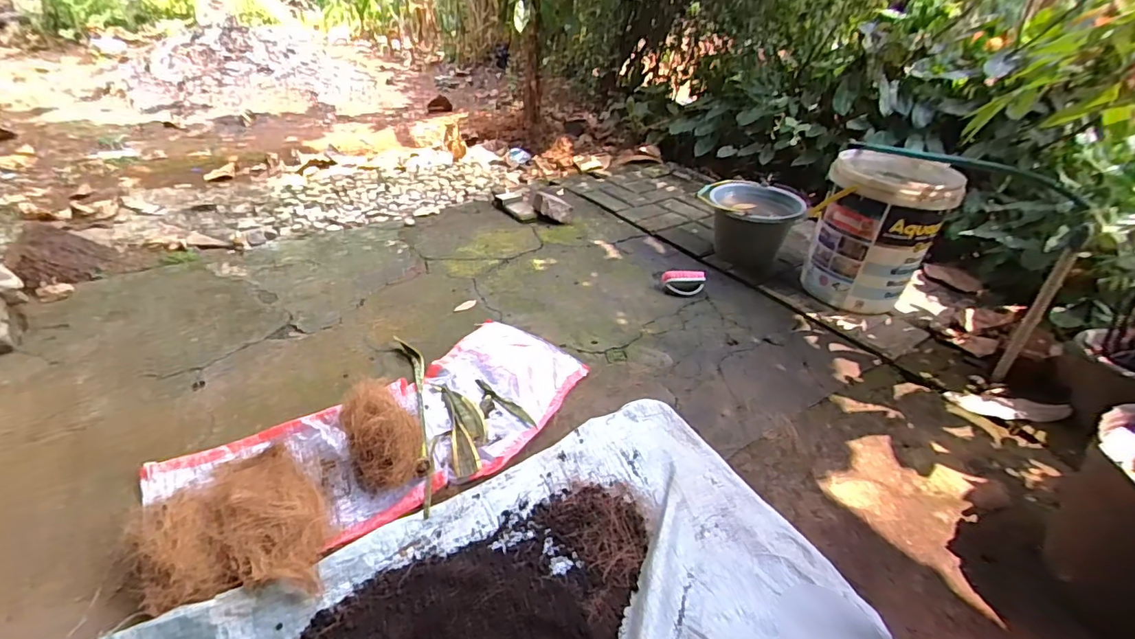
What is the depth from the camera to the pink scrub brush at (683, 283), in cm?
147.3
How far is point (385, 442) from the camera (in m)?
0.827
